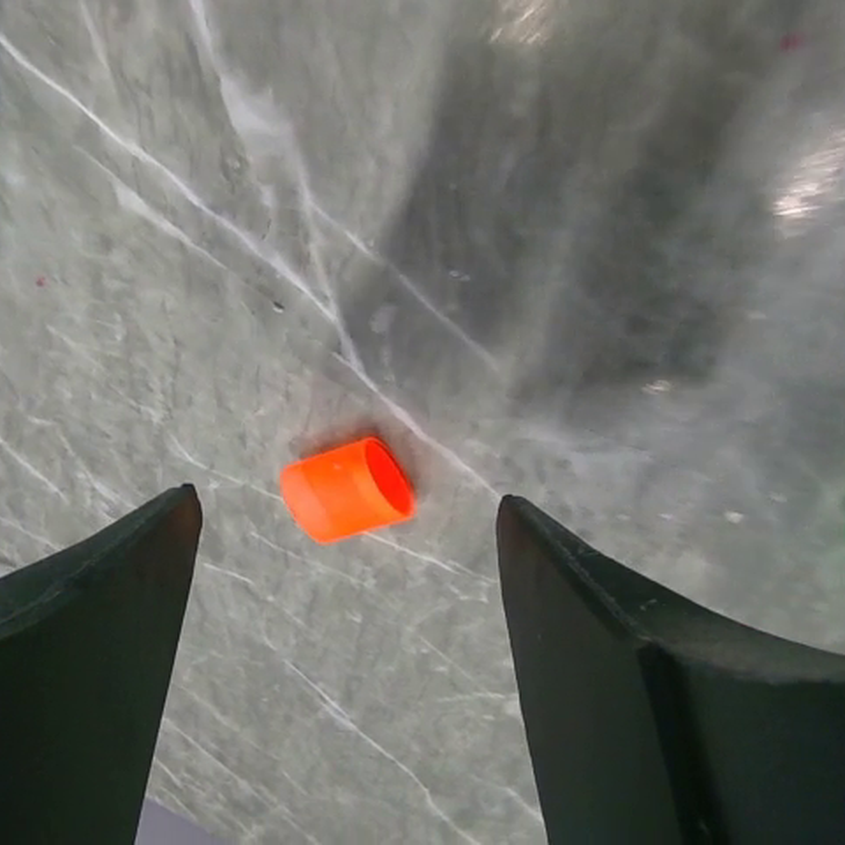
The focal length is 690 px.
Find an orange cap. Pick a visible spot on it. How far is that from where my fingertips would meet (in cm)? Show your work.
Where the fingertips would meet: pixel (348, 509), depth ≈ 14.9 cm
Orange cap: pixel (347, 488), depth ≈ 18.8 cm
Ahead = object depth - fingertip depth = 18.8 - 14.9 = 3.9 cm
Right of the fingertips ≈ -0.2 cm
Down from the fingertips ≈ -0.1 cm
Distance = √(ahead² + right² + down²) = √(3.9² + (-0.2)² + (-0.1)²) = 3.9 cm
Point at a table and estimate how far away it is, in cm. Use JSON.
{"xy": [608, 212], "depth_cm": 14.0}
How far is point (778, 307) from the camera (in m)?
0.138
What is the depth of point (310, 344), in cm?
18.3
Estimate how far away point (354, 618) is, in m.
0.240
